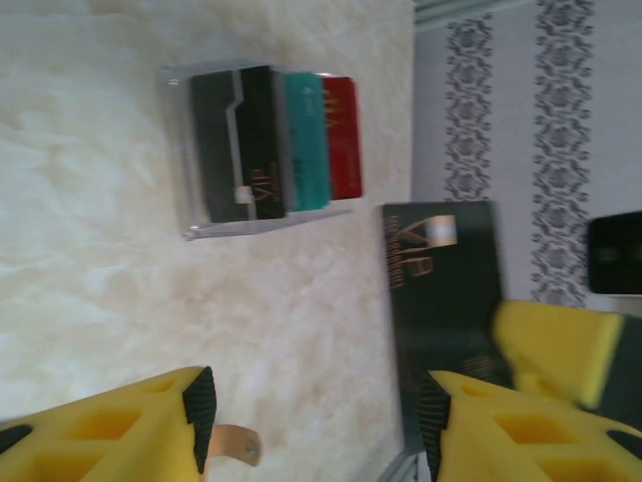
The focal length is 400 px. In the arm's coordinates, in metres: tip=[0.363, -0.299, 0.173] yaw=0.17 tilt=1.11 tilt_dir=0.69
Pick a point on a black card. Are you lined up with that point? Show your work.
Black card: pixel (441, 291)
Going straight down, the gripper lands at: (10, 321)
Gap right in the image ≈ 0.067 m
Gap up in the image ≈ 0.018 m
Image right, in the arm's axes = (cos(yaw), sin(yaw)) = (cos(0.17), sin(0.17)) = (0.986, 0.169)
Image up, in the arm's axes = (-sin(yaw), cos(yaw)) = (-0.169, 0.986)
Move = gap right · image right + gap up · image up = 0.067 · (0.986, 0.169) + 0.018 · (-0.169, 0.986) = (0.063, 0.029) m
Target = tip + move = (0.363, -0.299) + (0.063, 0.029) = (0.426, -0.270) m
Length of the move = √(0.063² + 0.029²) = 0.069 m
Lined up (within 0.02 m)? 0.069 ≥ 0.02, so no
